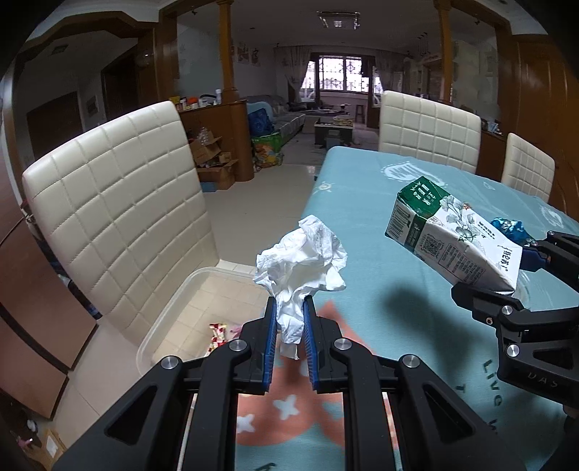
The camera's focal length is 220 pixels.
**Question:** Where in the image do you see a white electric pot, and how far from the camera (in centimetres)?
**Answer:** White electric pot not found

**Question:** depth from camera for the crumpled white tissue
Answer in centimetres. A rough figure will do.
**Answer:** 12 centimeters

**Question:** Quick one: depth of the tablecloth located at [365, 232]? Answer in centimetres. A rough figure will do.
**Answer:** 28 centimeters

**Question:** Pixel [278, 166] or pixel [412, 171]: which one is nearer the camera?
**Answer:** Pixel [412, 171]

